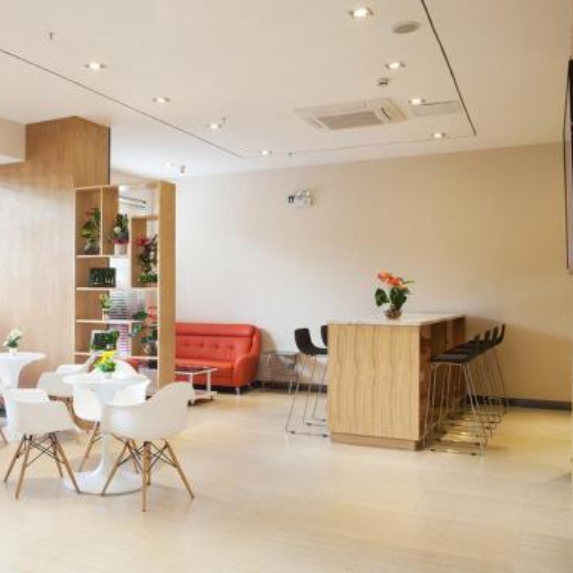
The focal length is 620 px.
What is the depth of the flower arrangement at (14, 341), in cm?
628.5
